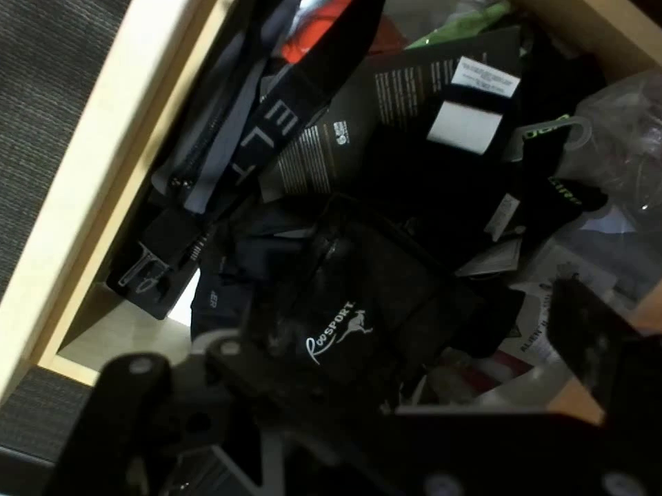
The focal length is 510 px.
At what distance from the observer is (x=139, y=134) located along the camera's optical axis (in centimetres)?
24.6

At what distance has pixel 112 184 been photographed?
9.95 inches

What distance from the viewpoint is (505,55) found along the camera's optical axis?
26.9cm

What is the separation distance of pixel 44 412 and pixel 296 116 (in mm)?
1088

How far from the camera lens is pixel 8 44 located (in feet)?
2.63

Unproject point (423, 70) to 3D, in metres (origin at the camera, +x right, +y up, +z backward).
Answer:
(0.050, 0.096, -0.276)

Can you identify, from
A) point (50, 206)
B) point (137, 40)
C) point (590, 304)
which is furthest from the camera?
point (50, 206)

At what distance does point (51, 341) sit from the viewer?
0.29 meters

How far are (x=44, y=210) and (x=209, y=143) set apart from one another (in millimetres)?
84

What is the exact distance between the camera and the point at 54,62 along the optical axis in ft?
2.68

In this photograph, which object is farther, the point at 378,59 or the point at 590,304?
the point at 378,59

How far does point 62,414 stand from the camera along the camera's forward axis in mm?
1085

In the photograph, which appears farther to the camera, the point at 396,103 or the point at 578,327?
the point at 396,103

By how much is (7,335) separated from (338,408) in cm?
23.5

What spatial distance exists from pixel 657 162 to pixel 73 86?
33.58 inches

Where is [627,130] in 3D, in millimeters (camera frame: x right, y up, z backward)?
(156, 62, -269)

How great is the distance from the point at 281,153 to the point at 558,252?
190 millimetres

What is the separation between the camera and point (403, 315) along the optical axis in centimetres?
30.2

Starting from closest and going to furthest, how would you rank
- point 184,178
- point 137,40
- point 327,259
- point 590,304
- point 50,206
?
point 590,304 < point 137,40 < point 50,206 < point 184,178 < point 327,259

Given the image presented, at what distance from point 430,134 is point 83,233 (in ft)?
0.61

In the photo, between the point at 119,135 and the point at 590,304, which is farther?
the point at 119,135

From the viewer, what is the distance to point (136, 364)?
10.4 cm

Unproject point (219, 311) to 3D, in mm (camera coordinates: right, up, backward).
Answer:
(-79, -45, -356)
